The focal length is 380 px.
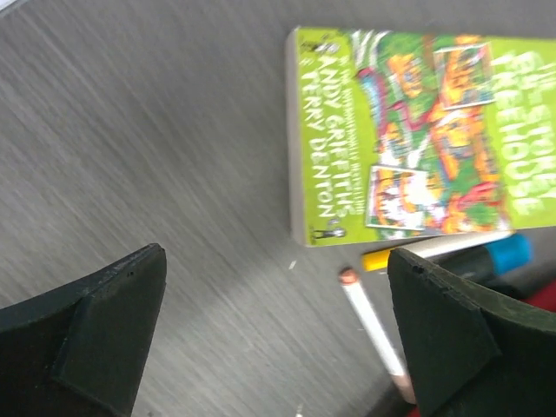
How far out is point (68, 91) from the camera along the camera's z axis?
0.715 ft

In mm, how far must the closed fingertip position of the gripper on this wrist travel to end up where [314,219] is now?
80

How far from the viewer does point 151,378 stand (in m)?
0.249

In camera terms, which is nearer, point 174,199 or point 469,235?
point 174,199

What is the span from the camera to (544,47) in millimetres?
253

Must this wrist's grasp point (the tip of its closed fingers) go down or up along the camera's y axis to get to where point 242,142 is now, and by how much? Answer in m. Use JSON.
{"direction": "up", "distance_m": 0.061}

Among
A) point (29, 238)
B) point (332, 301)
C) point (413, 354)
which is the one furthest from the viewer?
point (332, 301)

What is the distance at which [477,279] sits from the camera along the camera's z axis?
278mm

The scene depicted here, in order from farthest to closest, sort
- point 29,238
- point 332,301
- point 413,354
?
point 332,301 → point 29,238 → point 413,354

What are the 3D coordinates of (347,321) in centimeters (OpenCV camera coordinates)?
(5.2, 8.3, 27.4)

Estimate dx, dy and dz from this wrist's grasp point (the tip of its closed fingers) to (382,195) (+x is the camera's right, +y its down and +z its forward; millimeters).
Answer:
(66, -27, 85)

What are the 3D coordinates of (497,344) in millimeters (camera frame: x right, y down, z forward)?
(44, 27, 73)

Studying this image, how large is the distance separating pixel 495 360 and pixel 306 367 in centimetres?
21.7

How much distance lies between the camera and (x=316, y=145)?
0.225m

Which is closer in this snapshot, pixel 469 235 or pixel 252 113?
pixel 252 113

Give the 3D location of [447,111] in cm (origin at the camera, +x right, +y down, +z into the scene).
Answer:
(11.0, -6.3, 24.1)

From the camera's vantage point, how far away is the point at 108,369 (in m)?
0.100

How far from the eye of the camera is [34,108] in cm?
21.5

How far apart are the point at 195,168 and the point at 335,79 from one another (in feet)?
0.336

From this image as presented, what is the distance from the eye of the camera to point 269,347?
0.866ft

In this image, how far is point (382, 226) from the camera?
0.769 feet

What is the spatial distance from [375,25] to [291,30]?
0.059 metres

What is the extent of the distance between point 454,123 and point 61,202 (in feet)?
0.823

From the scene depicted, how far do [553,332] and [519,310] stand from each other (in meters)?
0.022

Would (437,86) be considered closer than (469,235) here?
Yes

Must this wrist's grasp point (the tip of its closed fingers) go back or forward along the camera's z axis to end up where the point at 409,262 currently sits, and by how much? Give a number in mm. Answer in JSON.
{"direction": "back", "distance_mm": 26}

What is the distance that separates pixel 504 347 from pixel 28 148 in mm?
246
